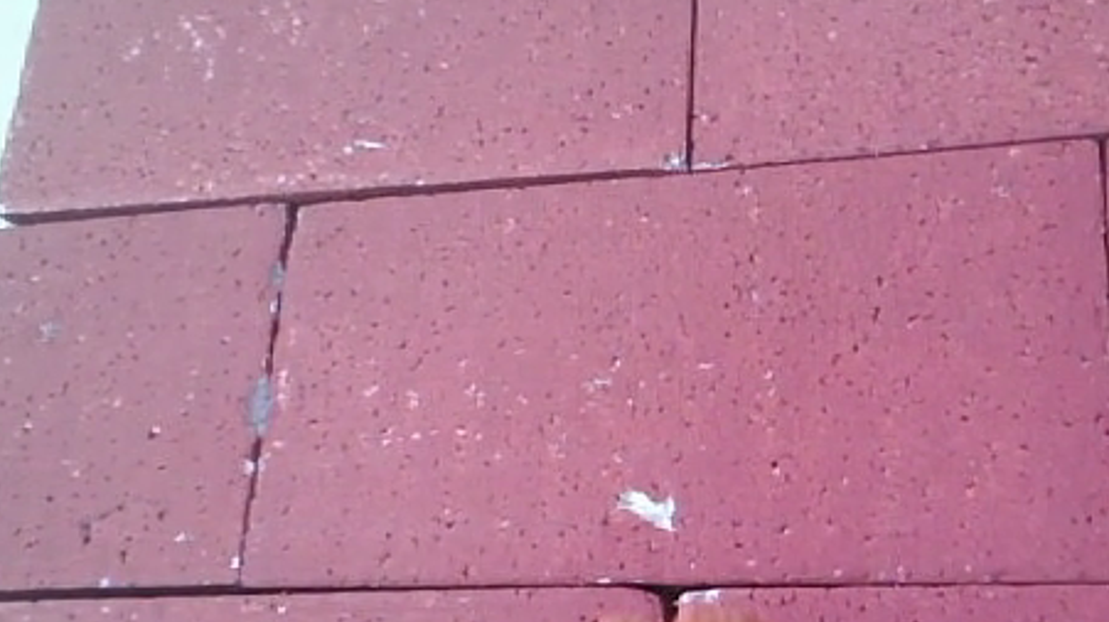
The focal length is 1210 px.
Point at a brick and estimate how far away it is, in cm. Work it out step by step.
Location: (847, 360)
Opposite edges: (684, 178), (687, 581)
Apparent span = √((687 - 684)² + (581 - 178)²) = 403 px
Physical span ≈ 11.5 cm
Depth = focal length · physical span / apparent span = 1210 · 11.5 / 403 = 34.5 cm
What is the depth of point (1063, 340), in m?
0.308
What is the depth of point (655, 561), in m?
0.315
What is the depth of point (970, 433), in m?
0.306
